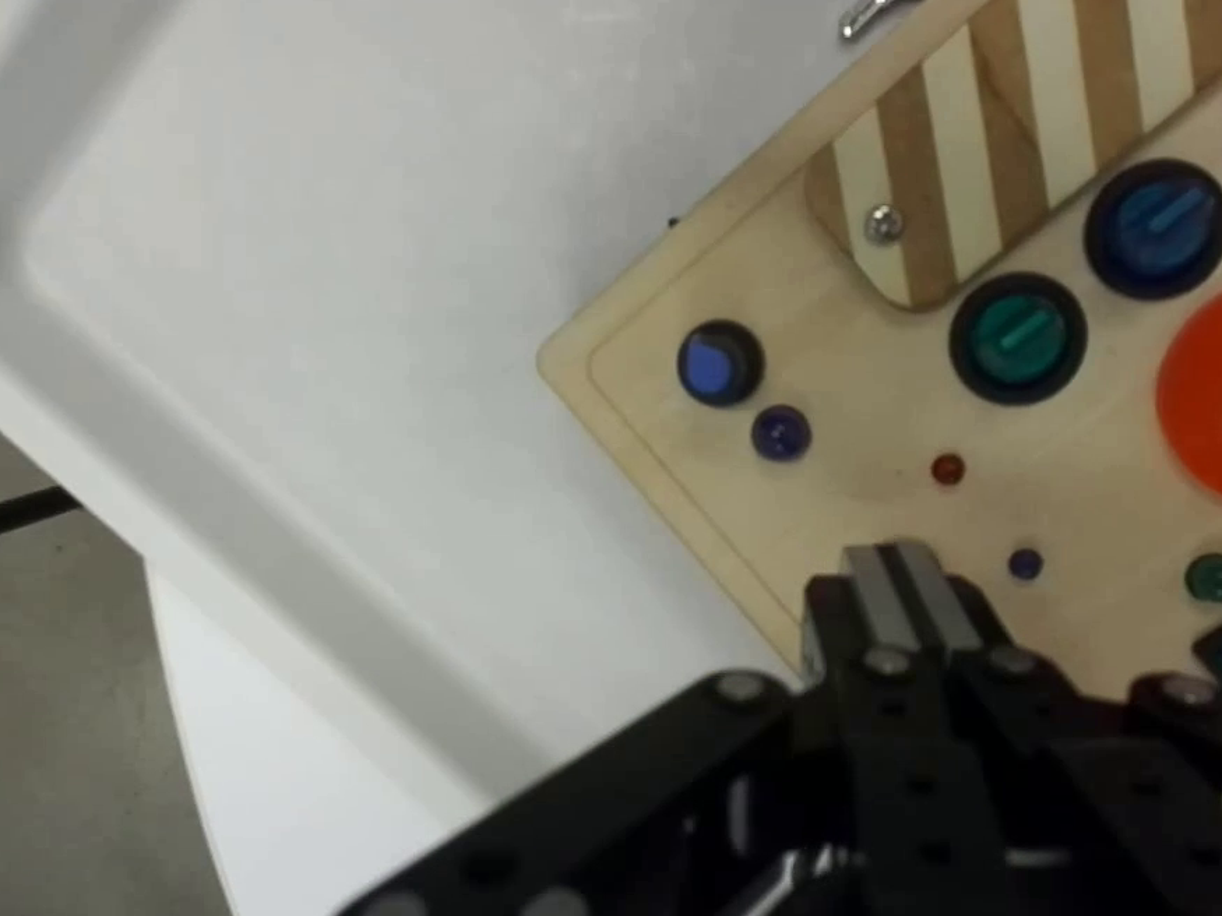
If only the left half of the picture were kept, would the green knob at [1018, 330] be cropped out? Answer in JSON. -> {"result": "yes"}
Does hugging the left side of the frame give less or more clearance from the green knob than hugging the right side? Answer in JSON. -> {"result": "more"}
